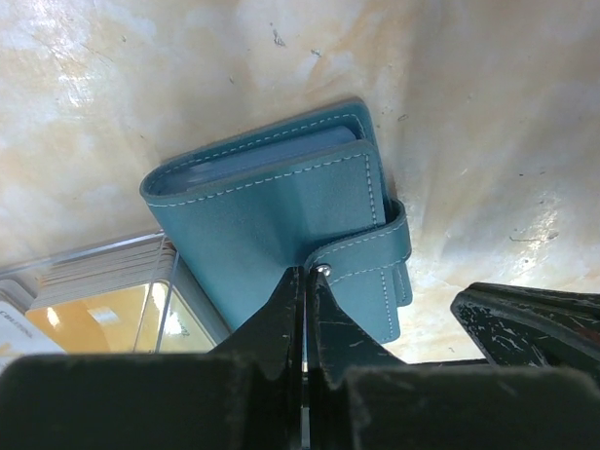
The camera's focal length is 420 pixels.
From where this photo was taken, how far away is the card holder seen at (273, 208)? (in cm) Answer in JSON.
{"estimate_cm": 13.5}

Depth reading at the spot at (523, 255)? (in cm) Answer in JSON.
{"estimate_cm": 18.2}

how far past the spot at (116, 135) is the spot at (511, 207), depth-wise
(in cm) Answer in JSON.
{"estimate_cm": 2.9}

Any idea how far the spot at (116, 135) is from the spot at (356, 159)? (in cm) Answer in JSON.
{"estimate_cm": 7.7}

